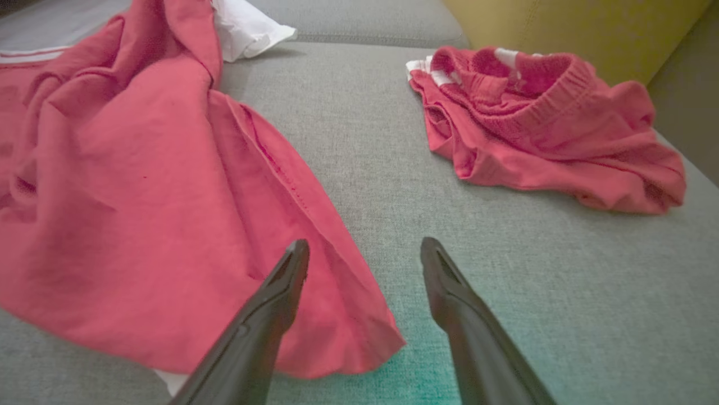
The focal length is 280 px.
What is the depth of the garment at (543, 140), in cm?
16.0
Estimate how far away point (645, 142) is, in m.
0.160
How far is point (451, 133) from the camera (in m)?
0.184
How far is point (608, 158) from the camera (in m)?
0.166
